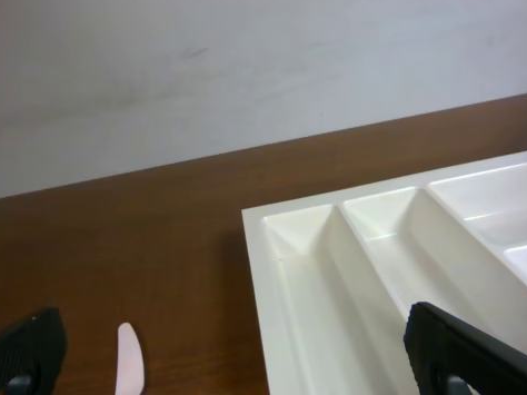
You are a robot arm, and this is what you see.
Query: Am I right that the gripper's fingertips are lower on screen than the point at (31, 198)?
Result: yes
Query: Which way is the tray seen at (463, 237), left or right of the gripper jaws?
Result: right
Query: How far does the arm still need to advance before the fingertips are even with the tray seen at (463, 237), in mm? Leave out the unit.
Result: 169
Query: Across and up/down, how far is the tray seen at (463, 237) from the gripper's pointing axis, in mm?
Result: right by 178, down by 82
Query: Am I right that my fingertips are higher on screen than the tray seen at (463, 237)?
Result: no
